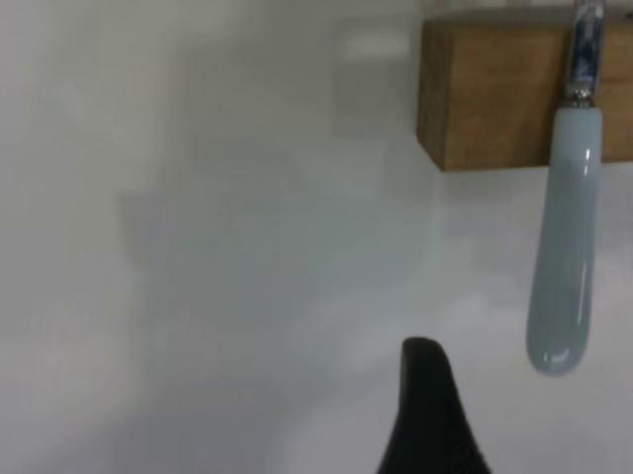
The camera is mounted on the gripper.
nearest to cam (the spot at pixel (x=420, y=260)|the spot at pixel (x=79, y=60)) = the spot at pixel (x=79, y=60)
depth of the spot at pixel (x=481, y=39) = 13.6 cm
camera-to-spot at pixel (x=145, y=433) distance = 21.6 cm
the spot at pixel (x=603, y=352) z-depth = 21.1 cm
depth reading for the spot at pixel (x=511, y=322) = 20.4 cm
depth reading for the spot at pixel (x=45, y=382) = 20.6 cm
